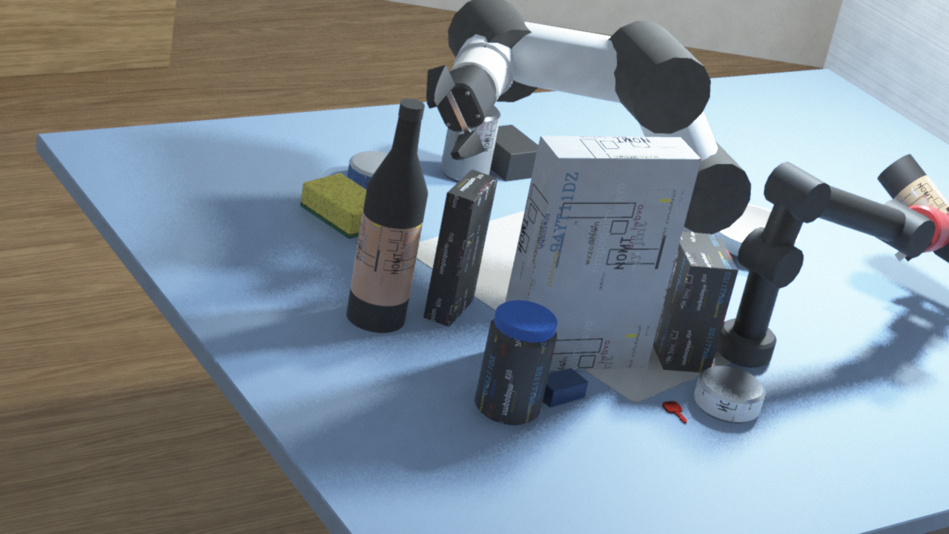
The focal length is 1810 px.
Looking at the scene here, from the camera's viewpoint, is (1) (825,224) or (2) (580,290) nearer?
(2) (580,290)

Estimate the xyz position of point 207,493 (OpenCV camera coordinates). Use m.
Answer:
(-0.453, 0.385, 3.075)

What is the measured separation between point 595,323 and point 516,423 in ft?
0.624

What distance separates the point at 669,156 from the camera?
2.170 metres

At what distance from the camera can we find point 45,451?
3099 millimetres

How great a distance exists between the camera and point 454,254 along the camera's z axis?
2.280 metres

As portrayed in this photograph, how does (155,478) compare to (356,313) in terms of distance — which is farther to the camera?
(155,478)

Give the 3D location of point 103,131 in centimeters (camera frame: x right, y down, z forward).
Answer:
(-54.2, -19.8, 264.5)

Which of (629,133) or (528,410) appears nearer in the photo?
(528,410)

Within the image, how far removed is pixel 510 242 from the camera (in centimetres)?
256.1

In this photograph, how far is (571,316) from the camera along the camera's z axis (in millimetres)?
2238

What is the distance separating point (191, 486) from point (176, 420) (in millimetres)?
197

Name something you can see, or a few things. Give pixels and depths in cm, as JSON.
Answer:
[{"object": "block", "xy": [564, 388], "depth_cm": 219.8}]

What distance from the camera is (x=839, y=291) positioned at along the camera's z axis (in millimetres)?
2609

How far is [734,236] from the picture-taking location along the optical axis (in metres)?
2.696

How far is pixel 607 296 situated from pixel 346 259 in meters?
0.392

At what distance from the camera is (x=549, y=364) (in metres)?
2.129

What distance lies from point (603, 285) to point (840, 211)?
335 mm
